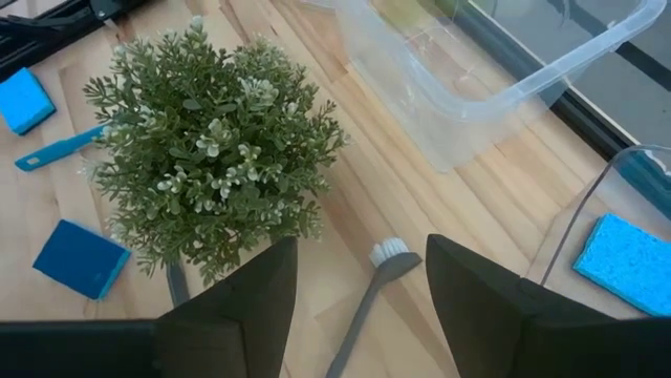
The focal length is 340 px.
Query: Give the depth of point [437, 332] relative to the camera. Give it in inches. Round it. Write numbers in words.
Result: Thirteen inches.
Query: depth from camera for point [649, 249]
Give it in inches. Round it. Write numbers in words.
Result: Twelve inches.
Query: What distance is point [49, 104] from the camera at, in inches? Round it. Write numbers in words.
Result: Twenty inches.
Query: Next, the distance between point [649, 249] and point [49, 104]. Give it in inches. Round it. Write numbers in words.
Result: Twenty-nine inches.
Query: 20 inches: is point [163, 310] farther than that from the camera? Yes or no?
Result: No.
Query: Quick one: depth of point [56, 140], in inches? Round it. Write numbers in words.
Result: Nineteen inches.
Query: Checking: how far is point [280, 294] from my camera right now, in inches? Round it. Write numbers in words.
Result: Three inches.
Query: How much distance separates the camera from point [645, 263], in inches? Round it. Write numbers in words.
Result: Twelve inches.
